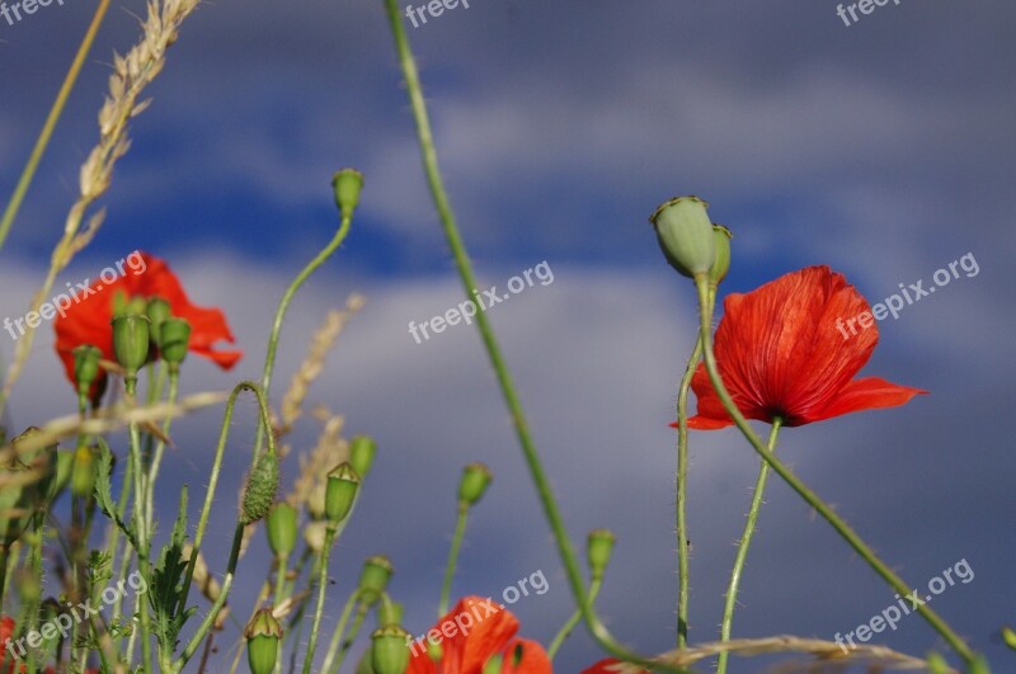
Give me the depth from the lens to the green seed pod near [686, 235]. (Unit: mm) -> 376
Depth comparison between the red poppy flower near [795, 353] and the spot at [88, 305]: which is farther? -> spot at [88, 305]
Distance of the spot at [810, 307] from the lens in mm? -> 502
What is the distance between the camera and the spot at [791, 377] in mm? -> 498
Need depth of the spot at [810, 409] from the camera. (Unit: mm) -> 499
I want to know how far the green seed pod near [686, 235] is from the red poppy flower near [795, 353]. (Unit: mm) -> 135
